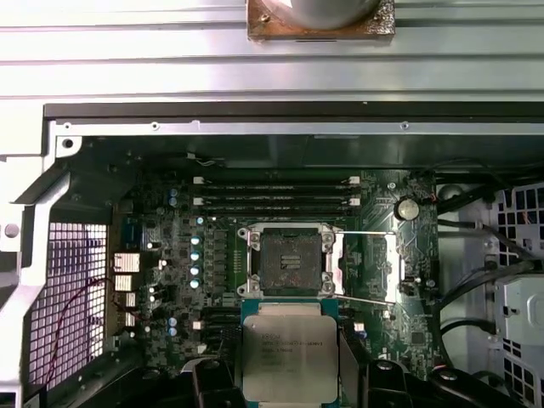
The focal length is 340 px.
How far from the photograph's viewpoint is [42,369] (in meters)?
0.210

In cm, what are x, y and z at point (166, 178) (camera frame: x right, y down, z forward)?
(-10.3, -2.9, 33.5)

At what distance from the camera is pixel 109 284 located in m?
0.299

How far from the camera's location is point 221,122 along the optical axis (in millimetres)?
185

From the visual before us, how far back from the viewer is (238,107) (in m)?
0.185

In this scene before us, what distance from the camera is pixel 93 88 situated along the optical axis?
359 millimetres

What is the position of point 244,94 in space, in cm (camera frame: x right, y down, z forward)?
(-2.7, -12.0, 35.8)

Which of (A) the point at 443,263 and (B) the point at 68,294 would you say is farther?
(A) the point at 443,263

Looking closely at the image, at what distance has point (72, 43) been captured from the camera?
0.364 meters

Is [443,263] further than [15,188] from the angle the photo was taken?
Yes

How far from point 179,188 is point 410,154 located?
0.214m

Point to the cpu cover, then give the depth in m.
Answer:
(368,264), 0.326 m

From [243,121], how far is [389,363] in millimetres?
135

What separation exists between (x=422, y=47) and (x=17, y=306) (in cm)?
41.6

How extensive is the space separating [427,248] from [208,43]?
1.022 ft

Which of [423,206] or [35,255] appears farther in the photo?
[423,206]

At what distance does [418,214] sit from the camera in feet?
1.065

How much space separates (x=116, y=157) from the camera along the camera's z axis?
0.829 feet
